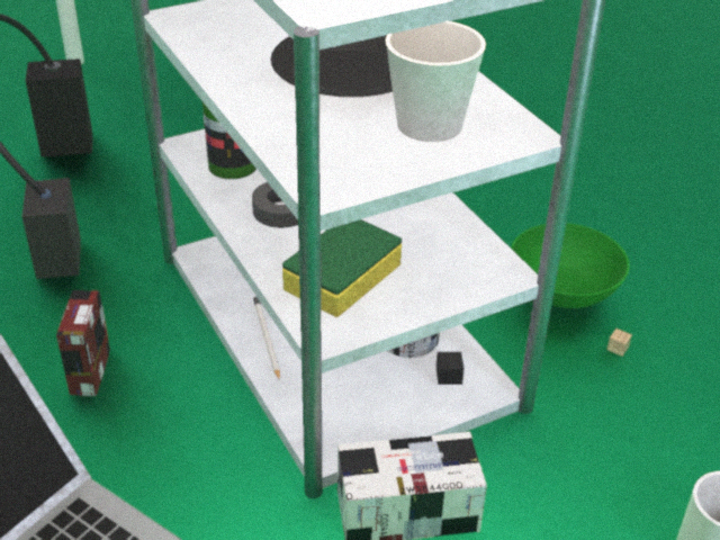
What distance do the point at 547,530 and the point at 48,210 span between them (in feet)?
2.23

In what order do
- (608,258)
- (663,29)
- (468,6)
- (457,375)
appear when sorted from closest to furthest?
1. (468,6)
2. (457,375)
3. (608,258)
4. (663,29)

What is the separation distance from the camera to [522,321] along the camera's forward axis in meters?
1.24

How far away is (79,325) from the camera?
108.4 cm

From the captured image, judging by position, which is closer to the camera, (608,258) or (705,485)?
(705,485)

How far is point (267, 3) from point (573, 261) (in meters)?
0.67

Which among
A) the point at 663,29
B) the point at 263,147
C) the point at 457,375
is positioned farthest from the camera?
the point at 663,29

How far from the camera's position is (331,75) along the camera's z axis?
3.271ft

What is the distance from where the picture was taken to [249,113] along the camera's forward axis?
947mm

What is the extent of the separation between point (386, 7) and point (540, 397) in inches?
21.34

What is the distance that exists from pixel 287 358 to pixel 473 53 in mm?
426

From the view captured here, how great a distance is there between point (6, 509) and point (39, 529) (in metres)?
0.04

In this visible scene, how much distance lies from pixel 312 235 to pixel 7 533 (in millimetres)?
424

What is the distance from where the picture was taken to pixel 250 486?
40.75 inches

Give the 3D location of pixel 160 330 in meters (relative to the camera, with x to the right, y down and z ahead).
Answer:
(-0.236, 0.071, 1.215)

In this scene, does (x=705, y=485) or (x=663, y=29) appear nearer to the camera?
(x=705, y=485)

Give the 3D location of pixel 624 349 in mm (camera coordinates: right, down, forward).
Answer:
(307, 92, 1192)

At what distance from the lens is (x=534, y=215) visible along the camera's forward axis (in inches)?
55.54

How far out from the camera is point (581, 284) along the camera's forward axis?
50.78 inches

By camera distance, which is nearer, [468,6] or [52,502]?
[468,6]

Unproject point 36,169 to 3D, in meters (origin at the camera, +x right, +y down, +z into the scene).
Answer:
(-0.465, -0.145, 1.477)

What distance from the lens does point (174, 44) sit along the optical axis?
105.2 cm

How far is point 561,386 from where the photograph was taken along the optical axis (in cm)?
115.4
